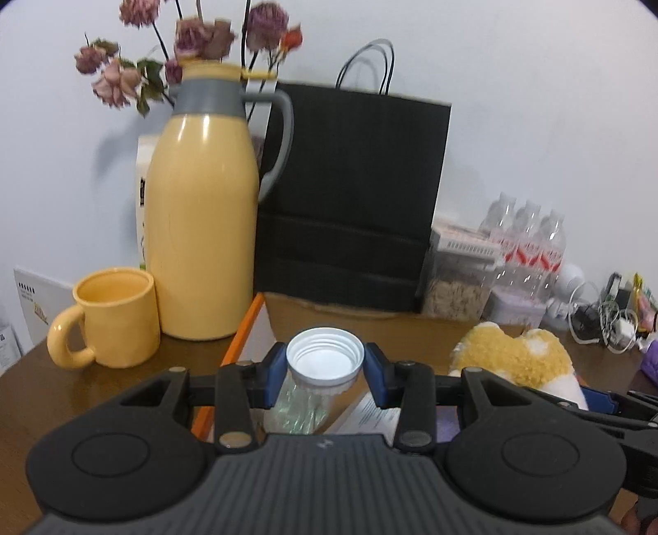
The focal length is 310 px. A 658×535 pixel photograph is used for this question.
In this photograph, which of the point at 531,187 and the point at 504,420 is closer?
the point at 504,420

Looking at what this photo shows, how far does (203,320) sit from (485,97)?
0.58m

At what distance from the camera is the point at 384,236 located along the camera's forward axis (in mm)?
431

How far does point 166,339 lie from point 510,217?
0.58 m

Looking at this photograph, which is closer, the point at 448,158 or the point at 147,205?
the point at 147,205

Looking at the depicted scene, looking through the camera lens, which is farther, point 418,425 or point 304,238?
point 304,238

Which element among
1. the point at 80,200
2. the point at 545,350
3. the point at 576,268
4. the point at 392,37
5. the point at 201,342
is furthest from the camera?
the point at 80,200

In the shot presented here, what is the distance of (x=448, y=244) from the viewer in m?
0.38

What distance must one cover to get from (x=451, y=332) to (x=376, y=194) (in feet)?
0.70

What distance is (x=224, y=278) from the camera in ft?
1.09

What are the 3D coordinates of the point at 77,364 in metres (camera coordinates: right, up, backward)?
(-0.250, -0.090, -0.222)

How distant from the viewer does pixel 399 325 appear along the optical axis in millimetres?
327

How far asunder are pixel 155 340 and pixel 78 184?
1.911 ft

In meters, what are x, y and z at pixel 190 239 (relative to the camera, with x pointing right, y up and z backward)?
(-0.142, 0.037, -0.297)

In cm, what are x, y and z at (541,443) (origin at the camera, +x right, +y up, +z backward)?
(4.8, -3.8, -4.8)

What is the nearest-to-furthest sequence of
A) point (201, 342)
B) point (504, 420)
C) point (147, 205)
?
point (504, 420)
point (147, 205)
point (201, 342)

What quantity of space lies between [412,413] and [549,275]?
1.946 feet

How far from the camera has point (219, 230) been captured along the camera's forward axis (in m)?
0.31

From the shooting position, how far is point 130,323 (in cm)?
25.6

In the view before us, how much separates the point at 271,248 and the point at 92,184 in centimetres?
51.8

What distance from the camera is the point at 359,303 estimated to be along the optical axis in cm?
46.3

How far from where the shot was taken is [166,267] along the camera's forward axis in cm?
30.2

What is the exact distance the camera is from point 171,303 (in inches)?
12.33
